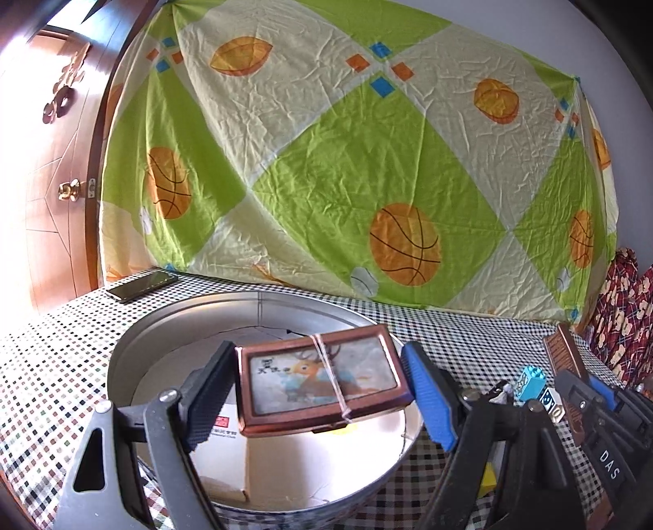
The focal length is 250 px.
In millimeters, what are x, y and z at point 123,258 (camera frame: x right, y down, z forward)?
(-519, -55, 511)

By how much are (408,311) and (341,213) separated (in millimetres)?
244

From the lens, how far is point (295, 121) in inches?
15.66

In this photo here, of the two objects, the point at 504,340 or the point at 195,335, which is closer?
the point at 195,335

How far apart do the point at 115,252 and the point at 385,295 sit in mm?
681

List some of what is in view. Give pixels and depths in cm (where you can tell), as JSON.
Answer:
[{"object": "open cookie tin", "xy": [122, 367], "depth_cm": 15.9}, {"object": "yellow block", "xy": [487, 483]}, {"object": "phone", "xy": [142, 285], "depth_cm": 40.6}, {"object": "deer-picture case", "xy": [323, 381], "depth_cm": 9.6}]

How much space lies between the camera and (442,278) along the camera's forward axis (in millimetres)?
476

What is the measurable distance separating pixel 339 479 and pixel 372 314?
1.100ft

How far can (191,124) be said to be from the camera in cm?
41.3

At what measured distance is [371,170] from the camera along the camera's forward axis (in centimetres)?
41.6

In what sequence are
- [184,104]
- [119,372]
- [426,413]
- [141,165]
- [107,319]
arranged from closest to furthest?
[426,413], [119,372], [107,319], [184,104], [141,165]

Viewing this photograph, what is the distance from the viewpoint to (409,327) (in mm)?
419

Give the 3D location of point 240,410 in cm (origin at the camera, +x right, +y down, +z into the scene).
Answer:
(-3.1, 5.2, 8.6)

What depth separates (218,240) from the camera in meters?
0.49

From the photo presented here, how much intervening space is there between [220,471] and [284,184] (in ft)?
1.46

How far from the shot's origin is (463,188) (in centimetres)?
41.0

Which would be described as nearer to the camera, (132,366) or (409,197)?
(132,366)

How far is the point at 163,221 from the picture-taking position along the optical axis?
1.506 ft
